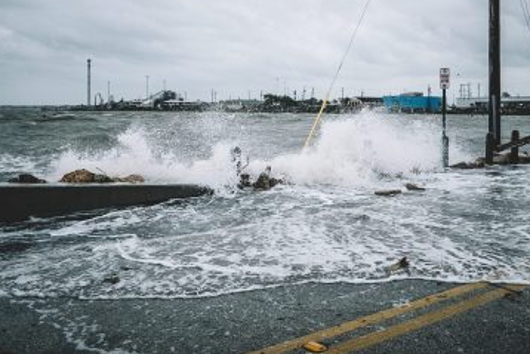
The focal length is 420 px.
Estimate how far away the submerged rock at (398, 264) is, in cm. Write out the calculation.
Opposite edges: (388, 270), (409, 260)
Real size ≈ 24.3 cm
Size in pixels = √((409 - 388)² + (270 - 260)²) = 23 px
Distance from the camera = focal length × real size / size in pixels = 420 × 24.3 / 23 = 443.7 cm
